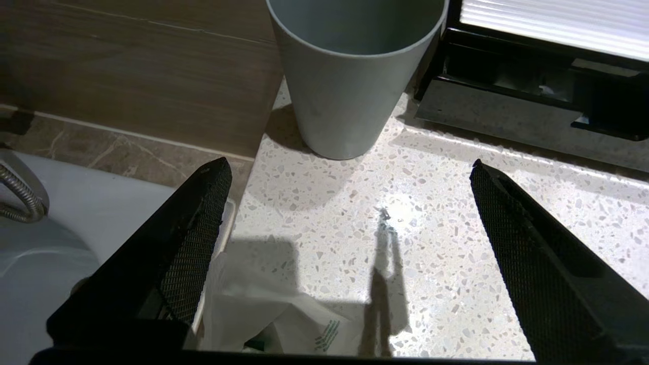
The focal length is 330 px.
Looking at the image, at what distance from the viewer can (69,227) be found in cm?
44.5

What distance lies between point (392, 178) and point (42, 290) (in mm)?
945

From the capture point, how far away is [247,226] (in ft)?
0.692

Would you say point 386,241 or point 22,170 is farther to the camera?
point 22,170

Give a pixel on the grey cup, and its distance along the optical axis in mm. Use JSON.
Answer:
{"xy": [350, 81], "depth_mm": 136}

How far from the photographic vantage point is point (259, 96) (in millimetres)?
347

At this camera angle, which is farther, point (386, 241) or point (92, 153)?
point (92, 153)

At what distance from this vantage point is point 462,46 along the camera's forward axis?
0.191 meters

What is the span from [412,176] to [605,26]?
0.140m

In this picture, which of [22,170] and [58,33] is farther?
[22,170]

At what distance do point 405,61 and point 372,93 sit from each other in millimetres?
21

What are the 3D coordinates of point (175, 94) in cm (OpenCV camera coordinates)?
(-17.5, -10.8, 38.1)

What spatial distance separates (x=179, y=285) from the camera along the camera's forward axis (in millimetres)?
82

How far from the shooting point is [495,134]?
22.1cm

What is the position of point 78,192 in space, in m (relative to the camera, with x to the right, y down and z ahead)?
(-0.349, 0.008, 0.460)

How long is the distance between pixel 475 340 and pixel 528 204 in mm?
128

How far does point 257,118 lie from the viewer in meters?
0.393

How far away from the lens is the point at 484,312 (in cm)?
19.5
